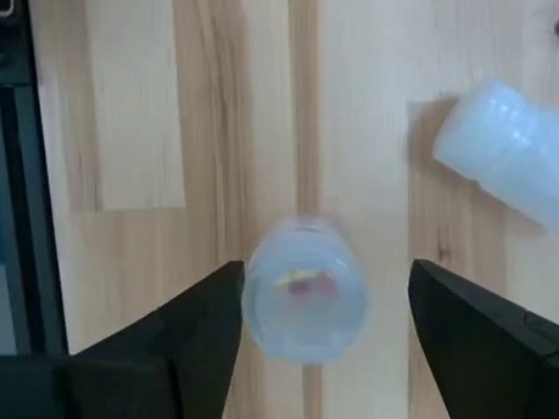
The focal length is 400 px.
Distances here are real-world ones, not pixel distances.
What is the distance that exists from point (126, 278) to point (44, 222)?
40 millimetres

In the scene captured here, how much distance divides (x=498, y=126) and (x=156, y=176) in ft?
0.405

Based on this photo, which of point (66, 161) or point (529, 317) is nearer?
point (529, 317)

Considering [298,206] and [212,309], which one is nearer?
[212,309]

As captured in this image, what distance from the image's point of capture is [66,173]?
16.1 centimetres

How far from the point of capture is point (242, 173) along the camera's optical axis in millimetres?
156

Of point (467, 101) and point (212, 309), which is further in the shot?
point (467, 101)

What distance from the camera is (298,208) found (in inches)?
6.16

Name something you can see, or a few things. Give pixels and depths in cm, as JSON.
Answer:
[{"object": "white bottle", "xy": [543, 161], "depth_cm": 12.1}, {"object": "upright translucent bottle", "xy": [306, 305], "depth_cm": 9.9}]

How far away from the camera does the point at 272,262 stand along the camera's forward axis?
0.098 metres

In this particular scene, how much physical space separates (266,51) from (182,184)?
0.199 ft

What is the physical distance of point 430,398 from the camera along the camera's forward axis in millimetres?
164

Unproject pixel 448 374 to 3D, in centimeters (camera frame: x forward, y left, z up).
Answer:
(8.3, -3.6, -3.6)

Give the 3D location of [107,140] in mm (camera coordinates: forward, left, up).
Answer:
(158, 68, 27)

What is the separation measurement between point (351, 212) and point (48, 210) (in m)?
0.124

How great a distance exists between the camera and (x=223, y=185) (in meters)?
0.157

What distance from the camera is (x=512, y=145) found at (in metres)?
0.121

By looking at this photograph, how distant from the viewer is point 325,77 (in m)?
0.149
